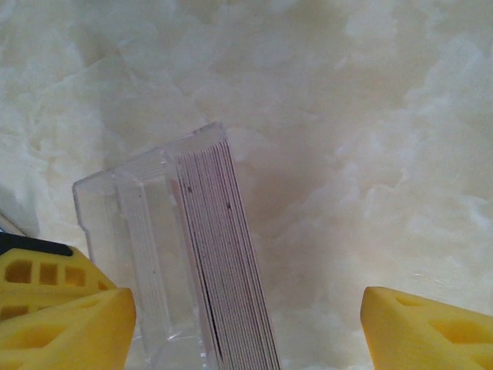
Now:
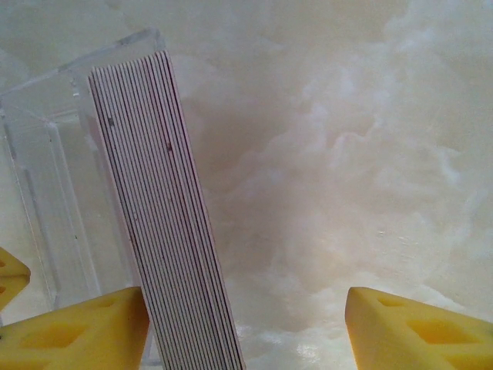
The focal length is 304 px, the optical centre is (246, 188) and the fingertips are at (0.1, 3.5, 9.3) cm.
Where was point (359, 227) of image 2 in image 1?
[395, 270]
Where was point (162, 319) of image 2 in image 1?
[221, 333]
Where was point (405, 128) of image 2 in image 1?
[432, 180]
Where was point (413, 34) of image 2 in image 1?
[431, 100]
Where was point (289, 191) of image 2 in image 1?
[328, 236]
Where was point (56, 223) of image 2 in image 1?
[139, 260]
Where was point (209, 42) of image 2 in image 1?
[258, 116]
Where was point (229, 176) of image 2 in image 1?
[277, 224]
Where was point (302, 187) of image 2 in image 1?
[340, 233]
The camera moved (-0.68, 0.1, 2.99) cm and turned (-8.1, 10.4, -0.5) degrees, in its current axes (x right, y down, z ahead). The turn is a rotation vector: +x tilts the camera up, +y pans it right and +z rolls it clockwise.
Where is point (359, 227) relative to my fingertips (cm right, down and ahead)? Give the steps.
Same point in image 1: (395, 270)
Lens distortion: small
With the camera's turn undone = (395, 270) rotated by (8.1, -10.4, 0.5) degrees = (328, 222)
Disparity in x = 328 − 359 = -31 px
Pixels from centre = 328 − 246 = 82 px
Depth = (focal length × move right − pixels from centre × move ahead) ÷ disparity = (304 × (-0.68) − 82 × 2.99) ÷ (-31) = (-206.72 − 245.18) ÷ (-31) = -451.9 ÷ (-31) = 14.6 cm
Right of the camera = (x − centre x) × depth ÷ focal length = (359 − 246) × 14.6 ÷ 304 = 5.4 cm
Down from the camera = (y − centre y) × depth ÷ focal length = (227 − 188) × 14.6 ÷ 304 = 1.9 cm
From the fingertips = (right, down, depth) − fingertips = (5.4, 1.9, 14.6) − (0.1, 3.5, 9.3) = (5.3, -1.6, 5.3) cm
Would closing now pinch that exact spot? no
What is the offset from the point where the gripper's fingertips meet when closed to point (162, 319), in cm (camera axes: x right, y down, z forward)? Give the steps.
Same point in image 1: (221, 333)
Lens distortion: small
With the camera's turn undone = (221, 333) rotated by (8.1, -10.4, 0.5) degrees = (166, 286)
Disparity in y = 286 − 319 = -33 px
Pixels from centre = 286 − 188 = 98 px
Depth = (focal length × move down − pixels from centre × move ahead) ÷ disparity = (304 × 0.1 − 98 × 2.99) ÷ (-33) = (30.4 − 293.02) ÷ (-33) = -262.62 ÷ (-33) = 8.0 cm
Right of the camera = (x − centre x) × depth ÷ focal length = (162 − 246) × 8.0 ÷ 304 = -2.2 cm
Down from the camera = (y − centre y) × depth ÷ focal length = (319 − 188) × 8.0 ÷ 304 = 3.4 cm
From the fingertips = (right, down, depth) − fingertips = (-2.2, 3.4, 8.0) − (0.1, 3.5, 9.3) = (-2.3, -0.1, -1.3) cm
Would closing now pinch that exact spot? maybe
